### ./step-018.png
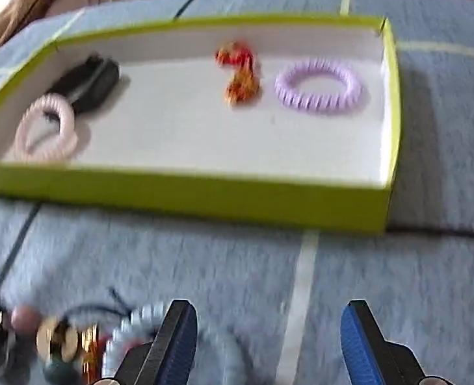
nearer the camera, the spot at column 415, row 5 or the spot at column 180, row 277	The spot at column 180, row 277.
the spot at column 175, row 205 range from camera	18.1 centimeters.
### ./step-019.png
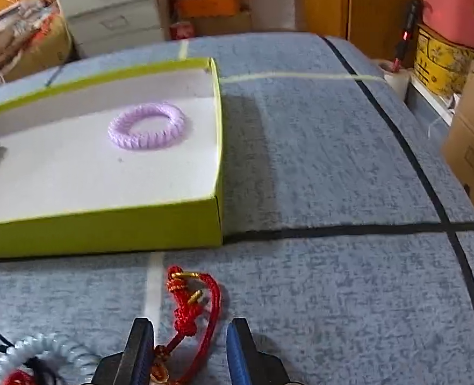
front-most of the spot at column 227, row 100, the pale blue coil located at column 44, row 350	The pale blue coil located at column 44, row 350.
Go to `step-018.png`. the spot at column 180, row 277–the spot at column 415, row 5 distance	30.7 centimeters.
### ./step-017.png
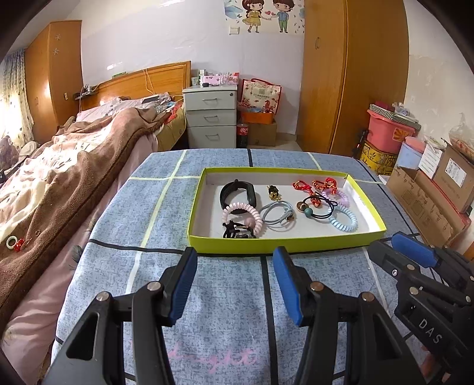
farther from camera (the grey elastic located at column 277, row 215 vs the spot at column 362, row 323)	The grey elastic located at column 277, row 215.
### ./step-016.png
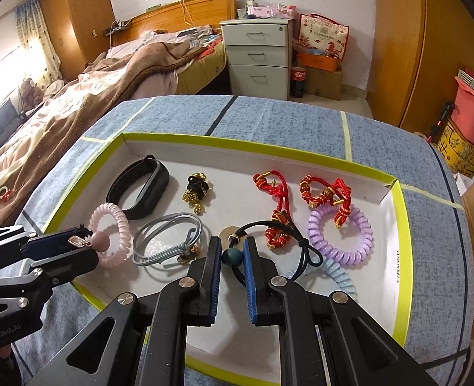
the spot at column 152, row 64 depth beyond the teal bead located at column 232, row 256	50.5 centimeters.
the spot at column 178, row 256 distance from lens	13.3 centimeters.
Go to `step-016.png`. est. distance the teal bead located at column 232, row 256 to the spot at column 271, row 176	7.7 centimeters.
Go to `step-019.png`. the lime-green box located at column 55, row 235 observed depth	13.8 centimeters.
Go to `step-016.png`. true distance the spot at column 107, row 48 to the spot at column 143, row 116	221.4 centimeters.
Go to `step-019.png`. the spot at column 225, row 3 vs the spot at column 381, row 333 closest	The spot at column 381, row 333.
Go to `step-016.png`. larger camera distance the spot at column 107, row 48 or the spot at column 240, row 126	The spot at column 107, row 48.
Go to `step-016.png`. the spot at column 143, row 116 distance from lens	27.4 centimeters.
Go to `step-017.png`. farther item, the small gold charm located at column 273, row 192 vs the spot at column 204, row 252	The small gold charm located at column 273, row 192.
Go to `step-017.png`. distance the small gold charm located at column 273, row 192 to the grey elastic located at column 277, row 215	4.3 centimeters.
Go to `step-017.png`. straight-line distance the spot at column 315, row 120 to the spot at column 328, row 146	28.9 centimeters.
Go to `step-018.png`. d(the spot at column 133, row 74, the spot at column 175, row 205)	15.4 centimeters.
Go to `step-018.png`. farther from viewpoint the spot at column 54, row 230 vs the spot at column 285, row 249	The spot at column 54, row 230.
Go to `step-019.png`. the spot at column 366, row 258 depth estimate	14.4 centimeters.
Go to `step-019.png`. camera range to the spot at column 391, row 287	13.3 centimeters.
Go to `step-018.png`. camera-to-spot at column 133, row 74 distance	29.0 centimeters.
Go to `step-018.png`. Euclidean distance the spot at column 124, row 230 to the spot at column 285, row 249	7.9 centimeters.
